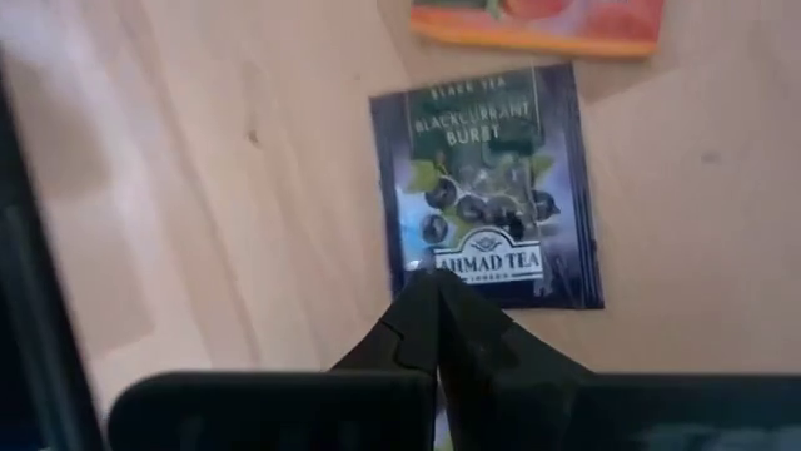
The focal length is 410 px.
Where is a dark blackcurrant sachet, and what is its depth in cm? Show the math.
Position in the image: (479, 135)
Opposite edges: (385, 210), (586, 185)
Apparent size = √((586 - 385)² + (210 - 185)²) = 203 px
Physical size ≈ 6.3 cm
Distance = focal length × physical size / apparent size = 410 × 6.3 / 203 = 12.7 cm
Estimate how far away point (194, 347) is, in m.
0.164
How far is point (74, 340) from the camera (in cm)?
18.4
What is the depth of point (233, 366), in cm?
15.8
